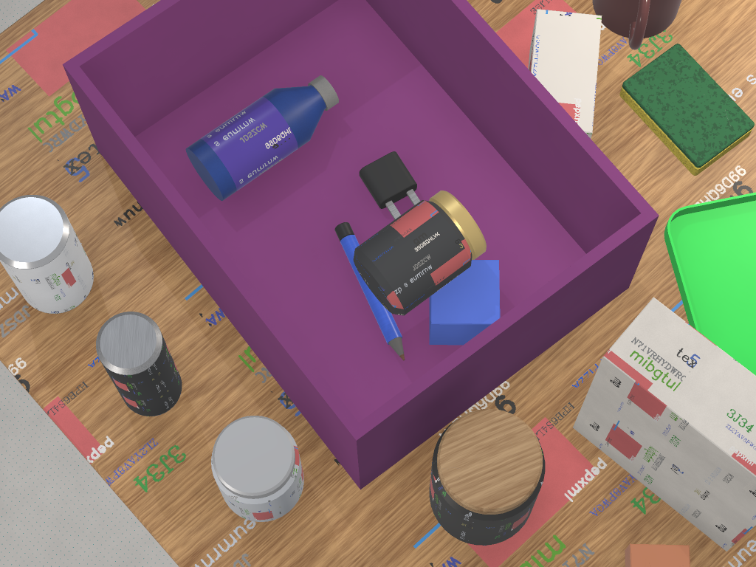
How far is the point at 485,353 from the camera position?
1.237m

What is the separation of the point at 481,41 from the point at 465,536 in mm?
410

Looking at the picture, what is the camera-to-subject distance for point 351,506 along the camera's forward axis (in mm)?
1342

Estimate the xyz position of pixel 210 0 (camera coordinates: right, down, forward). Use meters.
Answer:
(-0.143, -0.242, 1.350)

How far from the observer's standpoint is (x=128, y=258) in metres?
1.421

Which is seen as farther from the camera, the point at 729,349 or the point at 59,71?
the point at 59,71

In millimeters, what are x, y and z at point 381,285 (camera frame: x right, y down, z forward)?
(3, 2, 1282)

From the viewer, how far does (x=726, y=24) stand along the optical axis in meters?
1.497

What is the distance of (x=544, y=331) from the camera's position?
131.9 centimetres

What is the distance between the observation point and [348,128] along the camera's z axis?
145.9cm

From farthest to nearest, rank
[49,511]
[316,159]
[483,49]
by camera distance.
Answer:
[49,511] → [316,159] → [483,49]

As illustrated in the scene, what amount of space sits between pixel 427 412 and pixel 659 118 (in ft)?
1.223

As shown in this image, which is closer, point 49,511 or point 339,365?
point 339,365

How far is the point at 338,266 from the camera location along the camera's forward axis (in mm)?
1413

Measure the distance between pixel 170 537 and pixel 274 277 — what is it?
0.246 m

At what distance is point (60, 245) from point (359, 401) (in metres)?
0.289

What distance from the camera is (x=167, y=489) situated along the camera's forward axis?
1349 mm
